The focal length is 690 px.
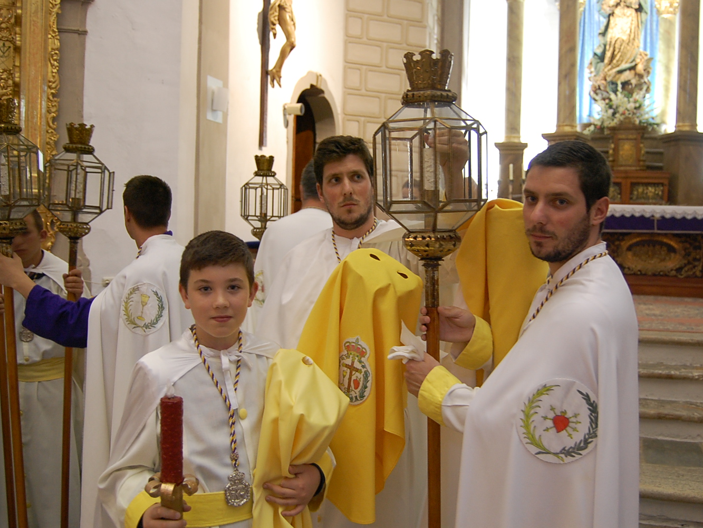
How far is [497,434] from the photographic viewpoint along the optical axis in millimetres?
1750

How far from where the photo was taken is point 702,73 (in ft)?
40.5

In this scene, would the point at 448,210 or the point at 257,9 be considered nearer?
the point at 448,210

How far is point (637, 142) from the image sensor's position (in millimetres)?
10782

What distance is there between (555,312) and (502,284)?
0.45m

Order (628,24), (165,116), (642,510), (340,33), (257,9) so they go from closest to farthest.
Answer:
(642,510) < (165,116) < (257,9) < (340,33) < (628,24)

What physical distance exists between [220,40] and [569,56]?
7.31 metres

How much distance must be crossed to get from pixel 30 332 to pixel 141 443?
1757 millimetres

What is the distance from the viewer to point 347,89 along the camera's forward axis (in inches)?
380

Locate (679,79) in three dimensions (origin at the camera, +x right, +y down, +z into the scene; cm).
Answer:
(514, -289, 1079)

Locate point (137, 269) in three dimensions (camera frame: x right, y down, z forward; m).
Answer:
(-0.88, 0.02, 2.88)

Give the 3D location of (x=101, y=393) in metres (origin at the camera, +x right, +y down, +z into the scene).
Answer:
(-1.06, 0.55, 2.98)

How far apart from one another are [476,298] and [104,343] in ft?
5.30

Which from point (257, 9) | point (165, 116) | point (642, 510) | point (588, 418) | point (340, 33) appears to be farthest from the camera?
point (340, 33)

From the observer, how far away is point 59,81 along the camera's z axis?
4865 millimetres

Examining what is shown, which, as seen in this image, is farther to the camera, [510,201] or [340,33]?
[340,33]

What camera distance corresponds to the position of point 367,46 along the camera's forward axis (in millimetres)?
9708

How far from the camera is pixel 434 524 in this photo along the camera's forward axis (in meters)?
1.92

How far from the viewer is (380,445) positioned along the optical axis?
2.14m

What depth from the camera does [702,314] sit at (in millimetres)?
6947

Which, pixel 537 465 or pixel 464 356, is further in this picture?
pixel 464 356

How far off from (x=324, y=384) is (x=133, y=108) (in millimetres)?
3912

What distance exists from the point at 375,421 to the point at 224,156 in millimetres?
4334
